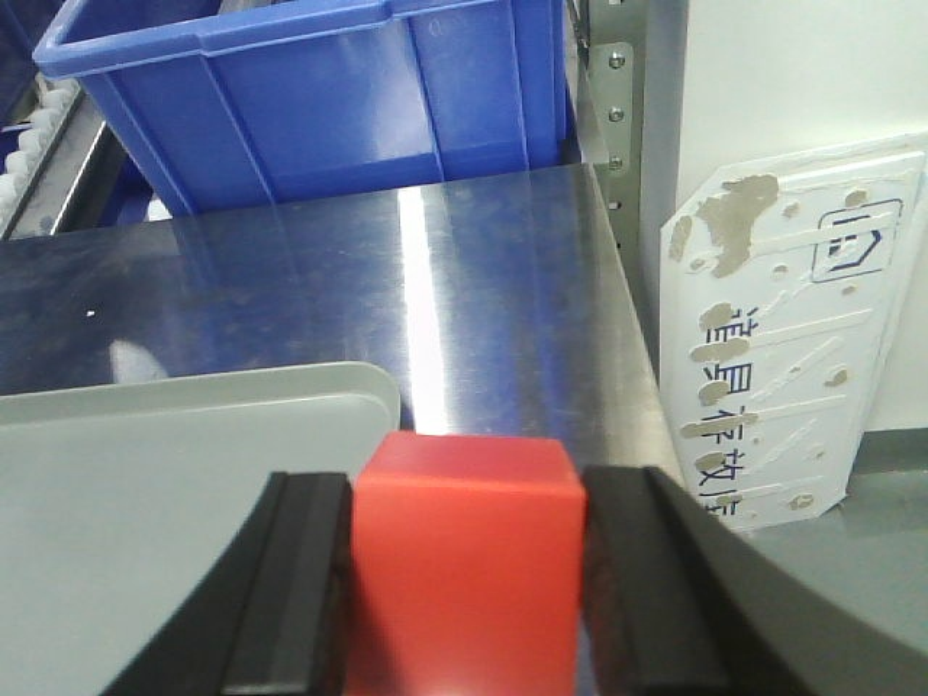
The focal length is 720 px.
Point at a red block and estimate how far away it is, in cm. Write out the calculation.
Pixel: (469, 522)
Opposite edges: (354, 563), (578, 572)
Span in the image = √((578 − 354)² + (572 − 563)²) = 224 px
True span ≈ 3.2 cm
Distance from the camera = focal length × true span ÷ span in the image = 720 × 3.2 ÷ 224 = 10.3 cm
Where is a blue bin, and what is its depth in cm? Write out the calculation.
Pixel: (295, 100)
Opposite edges: (100, 107), (564, 107)
Span in the image = 564 − 100 = 464 px
True span ≈ 31.9 cm
Distance from the camera = focal length × true span ÷ span in the image = 720 × 31.9 ÷ 464 = 49.5 cm
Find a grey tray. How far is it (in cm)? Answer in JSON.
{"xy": [131, 482], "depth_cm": 36.2}
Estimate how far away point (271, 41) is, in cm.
45.1
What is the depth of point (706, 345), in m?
0.93
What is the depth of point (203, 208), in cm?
55.8
